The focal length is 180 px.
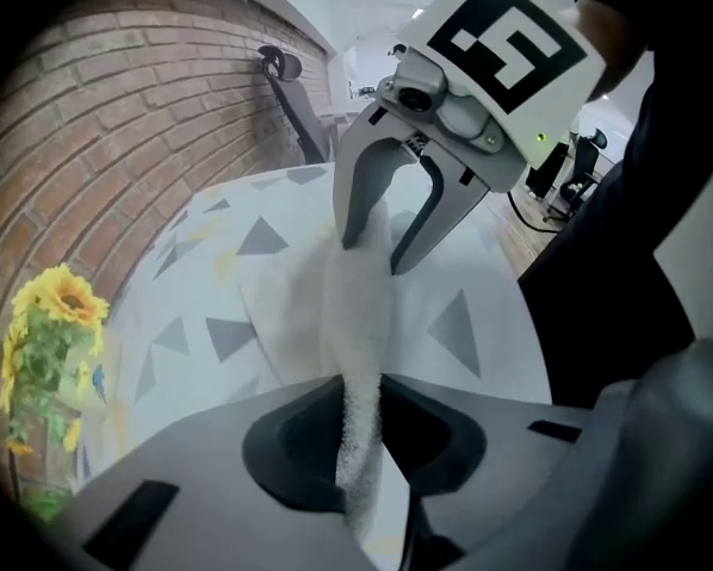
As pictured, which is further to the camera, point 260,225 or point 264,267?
point 260,225

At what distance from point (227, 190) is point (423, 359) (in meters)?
0.475

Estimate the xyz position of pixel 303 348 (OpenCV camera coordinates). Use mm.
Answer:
(-41, 49, 132)

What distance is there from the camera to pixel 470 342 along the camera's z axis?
0.406ft

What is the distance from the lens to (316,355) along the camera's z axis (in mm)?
128

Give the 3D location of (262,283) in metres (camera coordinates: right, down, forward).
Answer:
(-0.094, -0.003, 0.170)

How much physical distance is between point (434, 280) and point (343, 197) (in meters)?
0.107

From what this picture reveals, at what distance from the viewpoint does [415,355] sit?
12.3 cm

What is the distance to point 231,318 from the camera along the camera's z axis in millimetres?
149

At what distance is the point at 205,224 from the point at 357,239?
11.27 inches

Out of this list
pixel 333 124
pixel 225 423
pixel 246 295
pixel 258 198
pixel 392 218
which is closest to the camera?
pixel 225 423

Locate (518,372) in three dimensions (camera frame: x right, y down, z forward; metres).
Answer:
(0.129, 0.069, 0.105)

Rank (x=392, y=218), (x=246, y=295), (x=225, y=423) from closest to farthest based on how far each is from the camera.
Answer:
(x=225, y=423) → (x=246, y=295) → (x=392, y=218)

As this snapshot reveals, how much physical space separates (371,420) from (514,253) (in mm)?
1655

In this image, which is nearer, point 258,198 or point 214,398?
point 214,398

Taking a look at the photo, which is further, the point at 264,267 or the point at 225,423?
the point at 264,267

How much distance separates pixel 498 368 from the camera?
0.110m

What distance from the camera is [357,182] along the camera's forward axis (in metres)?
0.122

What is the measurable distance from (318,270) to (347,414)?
0.126 metres

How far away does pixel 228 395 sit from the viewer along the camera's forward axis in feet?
0.365

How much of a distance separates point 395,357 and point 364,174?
138mm

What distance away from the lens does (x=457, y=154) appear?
0.277ft

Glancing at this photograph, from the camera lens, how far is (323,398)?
76 millimetres
